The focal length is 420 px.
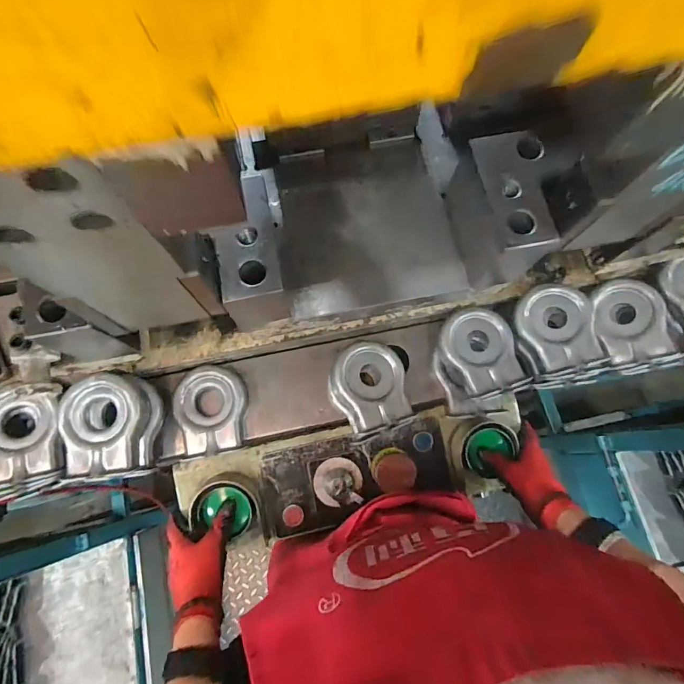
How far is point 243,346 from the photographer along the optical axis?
576 mm

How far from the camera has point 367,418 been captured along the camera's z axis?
1.796 ft

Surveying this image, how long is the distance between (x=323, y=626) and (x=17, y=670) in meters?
0.93

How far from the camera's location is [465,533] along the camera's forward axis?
0.30 meters

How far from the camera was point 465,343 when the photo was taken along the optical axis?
57.3cm

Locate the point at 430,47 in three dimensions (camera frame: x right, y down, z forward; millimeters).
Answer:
(26, -86, 122)

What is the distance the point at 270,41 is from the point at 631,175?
336 millimetres

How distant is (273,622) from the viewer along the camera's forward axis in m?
0.27

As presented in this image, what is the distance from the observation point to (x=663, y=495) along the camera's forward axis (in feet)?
3.10

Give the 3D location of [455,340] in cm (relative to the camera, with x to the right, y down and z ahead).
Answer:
(15.2, -0.2, 57.1)

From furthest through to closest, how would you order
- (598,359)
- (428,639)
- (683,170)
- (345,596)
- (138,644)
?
(138,644), (598,359), (683,170), (345,596), (428,639)

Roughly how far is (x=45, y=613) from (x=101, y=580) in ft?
0.38

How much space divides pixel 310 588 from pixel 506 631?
127mm

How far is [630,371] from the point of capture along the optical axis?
0.60m

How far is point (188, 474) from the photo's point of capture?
0.58 metres

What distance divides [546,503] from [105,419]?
54.1cm

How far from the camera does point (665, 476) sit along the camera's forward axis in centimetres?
94.2

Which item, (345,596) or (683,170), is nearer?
(345,596)

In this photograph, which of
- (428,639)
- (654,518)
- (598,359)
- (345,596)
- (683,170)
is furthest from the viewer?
(654,518)

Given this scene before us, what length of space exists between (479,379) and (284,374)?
265mm

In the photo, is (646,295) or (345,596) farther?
(646,295)

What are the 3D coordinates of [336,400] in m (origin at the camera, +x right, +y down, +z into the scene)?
(-0.008, 0.079, 0.576)

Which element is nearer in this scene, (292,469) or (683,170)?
(683,170)
